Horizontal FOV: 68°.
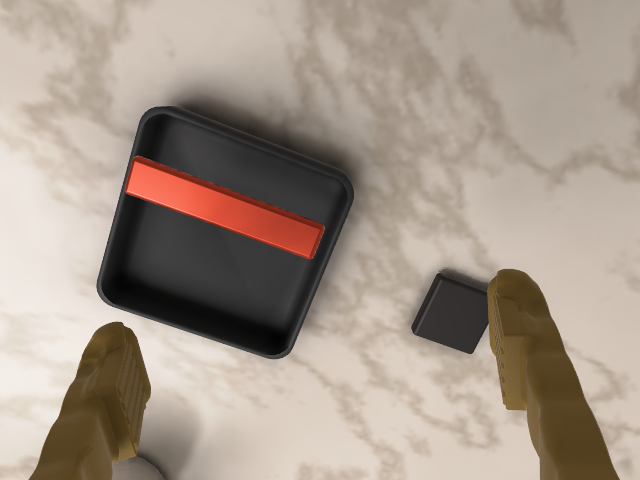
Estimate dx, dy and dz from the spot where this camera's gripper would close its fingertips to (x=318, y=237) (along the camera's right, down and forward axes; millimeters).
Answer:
(2, -36, 5)

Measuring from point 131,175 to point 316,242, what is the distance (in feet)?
0.24

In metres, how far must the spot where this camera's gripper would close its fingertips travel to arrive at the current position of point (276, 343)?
0.07

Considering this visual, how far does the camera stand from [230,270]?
231 millimetres

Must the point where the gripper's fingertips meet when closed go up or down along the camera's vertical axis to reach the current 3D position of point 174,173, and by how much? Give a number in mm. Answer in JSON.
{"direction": "up", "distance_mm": 59}

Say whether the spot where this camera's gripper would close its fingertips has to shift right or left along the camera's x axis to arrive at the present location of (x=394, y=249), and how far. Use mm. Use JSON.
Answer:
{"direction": "right", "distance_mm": 39}

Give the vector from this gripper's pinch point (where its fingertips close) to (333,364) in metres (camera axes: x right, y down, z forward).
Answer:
(0.009, 0.032, 0.077)

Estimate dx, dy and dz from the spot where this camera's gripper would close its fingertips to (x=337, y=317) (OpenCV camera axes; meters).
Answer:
(0.011, 0.005, 0.069)

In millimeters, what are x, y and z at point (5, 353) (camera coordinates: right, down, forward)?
(-166, 60, 248)

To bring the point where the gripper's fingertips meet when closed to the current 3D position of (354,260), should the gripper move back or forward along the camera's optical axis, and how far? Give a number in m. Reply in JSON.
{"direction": "forward", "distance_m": 0.060}

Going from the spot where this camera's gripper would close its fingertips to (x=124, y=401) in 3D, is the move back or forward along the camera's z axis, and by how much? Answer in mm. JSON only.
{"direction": "back", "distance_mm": 35}

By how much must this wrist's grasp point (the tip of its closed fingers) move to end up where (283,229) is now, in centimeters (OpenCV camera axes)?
(-1.2, -3.9, 0.4)

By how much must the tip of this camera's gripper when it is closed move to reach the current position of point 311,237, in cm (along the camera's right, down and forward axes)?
(-0.1, -3.6, 0.5)

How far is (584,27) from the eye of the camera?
20.4 centimetres

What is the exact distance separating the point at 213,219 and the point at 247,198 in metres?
0.01

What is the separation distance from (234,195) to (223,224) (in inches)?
0.47

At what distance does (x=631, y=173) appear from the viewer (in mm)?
222

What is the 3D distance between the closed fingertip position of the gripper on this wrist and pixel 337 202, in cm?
7.1

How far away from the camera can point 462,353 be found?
249mm

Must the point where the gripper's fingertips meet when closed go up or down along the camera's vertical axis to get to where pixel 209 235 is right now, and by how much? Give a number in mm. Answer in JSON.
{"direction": "up", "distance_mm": 37}
